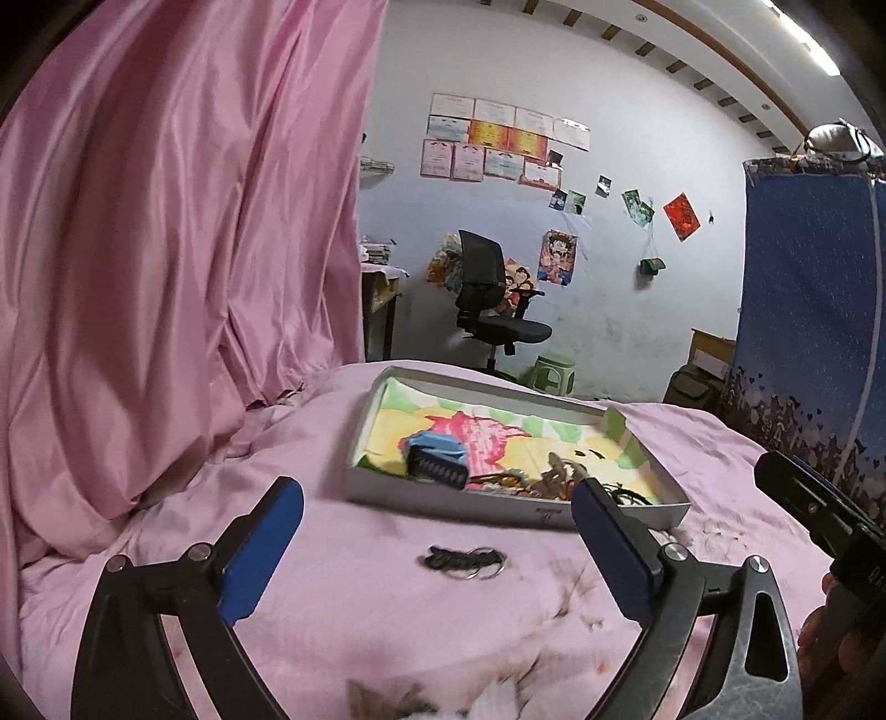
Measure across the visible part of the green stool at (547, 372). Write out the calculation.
True size ≈ 28.6 cm
Opposite edges: (532, 368), (574, 380)
Apparent size = √((574 - 532)² + (380 - 368)²) = 44 px
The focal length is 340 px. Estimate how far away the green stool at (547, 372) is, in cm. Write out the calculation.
Depth = focal length × true size / apparent size = 340 × 28.6 / 44 = 221.0 cm
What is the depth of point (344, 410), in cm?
41.1
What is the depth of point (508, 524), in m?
0.258
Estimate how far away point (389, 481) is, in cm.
24.5
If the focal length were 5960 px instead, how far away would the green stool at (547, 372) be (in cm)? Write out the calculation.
Depth = focal length × true size / apparent size = 5960 × 28.6 / 44 = 3874.0 cm
